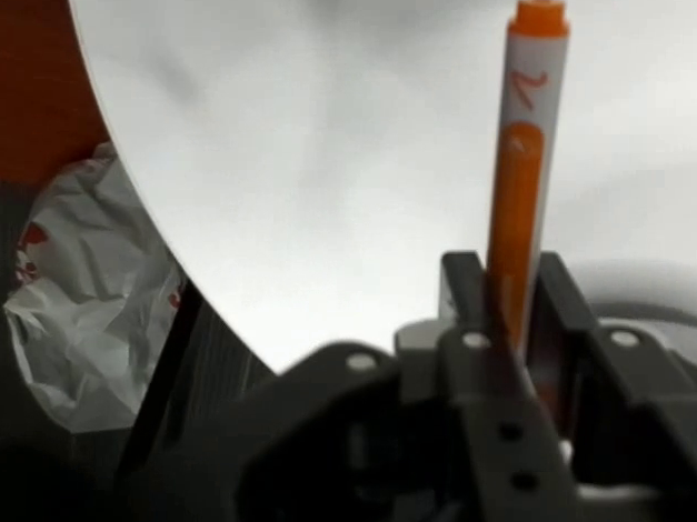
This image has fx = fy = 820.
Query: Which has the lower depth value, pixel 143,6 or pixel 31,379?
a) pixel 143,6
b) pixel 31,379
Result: a
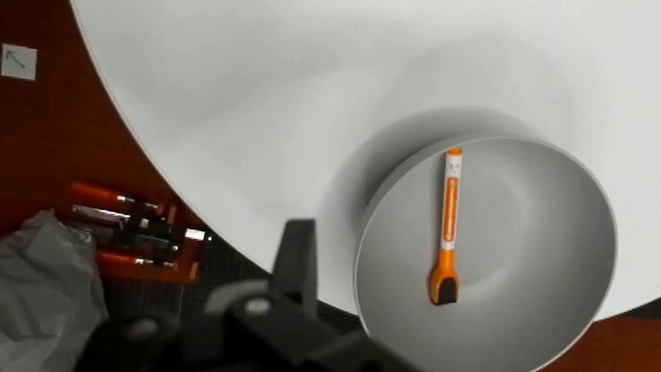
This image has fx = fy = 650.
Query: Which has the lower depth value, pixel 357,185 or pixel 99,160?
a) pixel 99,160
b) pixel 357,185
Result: b
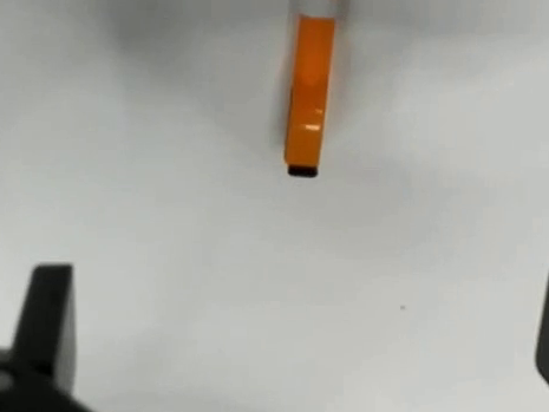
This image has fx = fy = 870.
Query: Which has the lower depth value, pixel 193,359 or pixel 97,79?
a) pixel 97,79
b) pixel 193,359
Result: a
